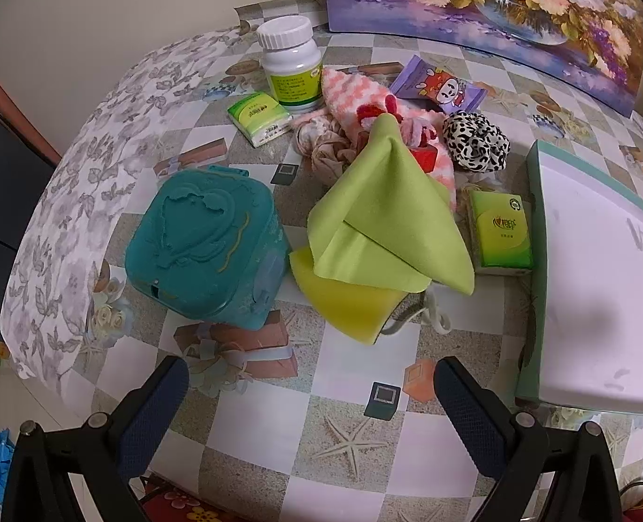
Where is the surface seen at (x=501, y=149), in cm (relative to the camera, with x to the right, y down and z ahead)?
(16.3, -10.3, 21.0)

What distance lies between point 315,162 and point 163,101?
0.318 m

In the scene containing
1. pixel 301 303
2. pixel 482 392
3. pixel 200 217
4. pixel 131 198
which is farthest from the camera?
pixel 131 198

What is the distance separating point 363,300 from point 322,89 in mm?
203

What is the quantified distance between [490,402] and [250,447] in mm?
168

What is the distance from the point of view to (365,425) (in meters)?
0.168

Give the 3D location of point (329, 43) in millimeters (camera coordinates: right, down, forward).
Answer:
(15, -322, 337)

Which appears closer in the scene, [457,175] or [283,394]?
[283,394]

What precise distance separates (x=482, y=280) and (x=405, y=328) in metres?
0.072

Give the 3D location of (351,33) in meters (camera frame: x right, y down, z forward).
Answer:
(0.051, -0.357, 0.346)

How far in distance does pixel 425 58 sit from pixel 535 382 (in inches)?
15.25

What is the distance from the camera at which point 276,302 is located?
207 millimetres

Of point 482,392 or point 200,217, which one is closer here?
point 482,392

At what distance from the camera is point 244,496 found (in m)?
0.153

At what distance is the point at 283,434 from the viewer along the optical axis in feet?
0.560

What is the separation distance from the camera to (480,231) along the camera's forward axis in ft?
0.605

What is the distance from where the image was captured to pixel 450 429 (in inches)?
6.19

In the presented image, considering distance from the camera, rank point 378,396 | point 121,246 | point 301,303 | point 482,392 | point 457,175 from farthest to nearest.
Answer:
1. point 121,246
2. point 457,175
3. point 301,303
4. point 378,396
5. point 482,392

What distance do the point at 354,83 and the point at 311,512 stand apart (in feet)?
1.118

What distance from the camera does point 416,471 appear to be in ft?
0.490

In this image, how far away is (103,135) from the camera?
0.348 meters

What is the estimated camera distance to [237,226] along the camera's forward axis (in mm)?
135

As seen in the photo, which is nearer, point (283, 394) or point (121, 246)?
point (283, 394)
